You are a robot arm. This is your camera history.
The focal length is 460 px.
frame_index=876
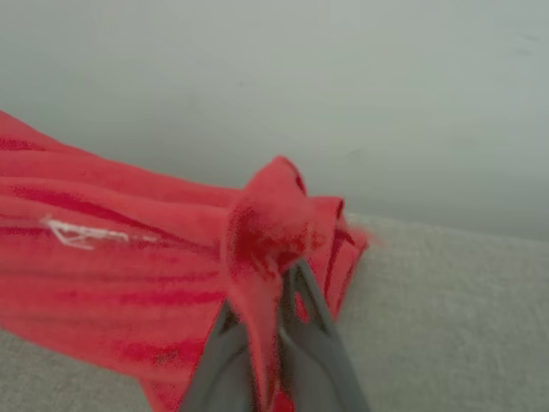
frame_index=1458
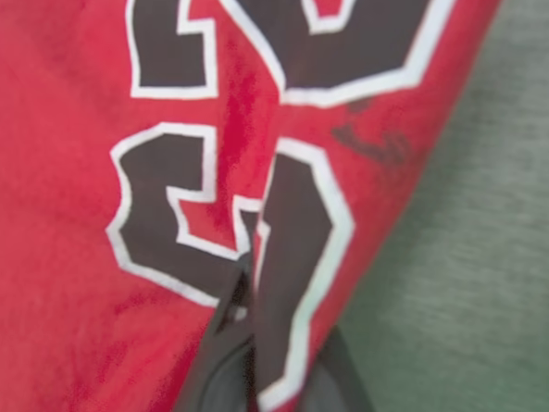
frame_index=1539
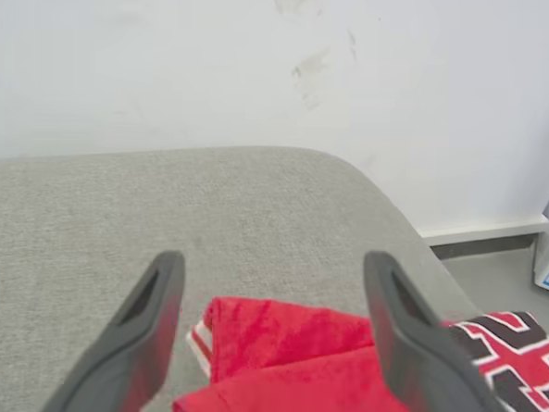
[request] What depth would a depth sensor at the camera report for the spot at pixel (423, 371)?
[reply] 75mm
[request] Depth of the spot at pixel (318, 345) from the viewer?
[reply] 201mm
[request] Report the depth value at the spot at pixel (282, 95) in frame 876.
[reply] 326mm
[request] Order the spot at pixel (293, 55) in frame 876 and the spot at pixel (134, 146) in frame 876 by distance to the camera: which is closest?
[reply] The spot at pixel (293, 55) in frame 876
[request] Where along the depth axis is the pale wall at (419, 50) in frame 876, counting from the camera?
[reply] 286mm
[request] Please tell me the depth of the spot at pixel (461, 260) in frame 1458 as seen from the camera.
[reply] 96mm
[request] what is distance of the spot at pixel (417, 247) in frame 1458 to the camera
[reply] 100mm
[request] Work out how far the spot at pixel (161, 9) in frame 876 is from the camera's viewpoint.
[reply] 290mm
